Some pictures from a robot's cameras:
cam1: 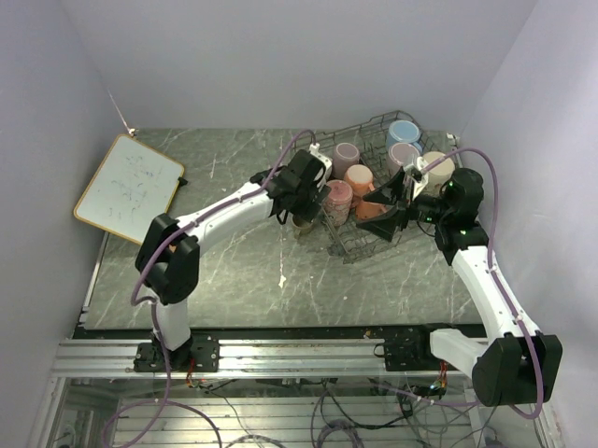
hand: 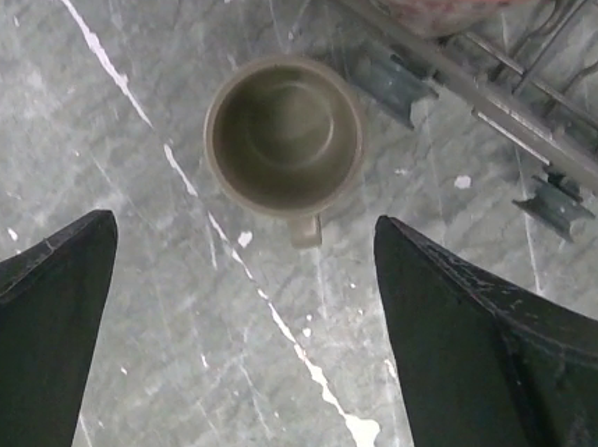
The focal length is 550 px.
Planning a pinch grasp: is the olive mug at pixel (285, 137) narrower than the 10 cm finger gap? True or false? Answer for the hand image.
True
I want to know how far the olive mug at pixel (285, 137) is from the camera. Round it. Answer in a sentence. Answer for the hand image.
The z-distance from the camera to the olive mug at pixel (285, 137) is 27 cm.
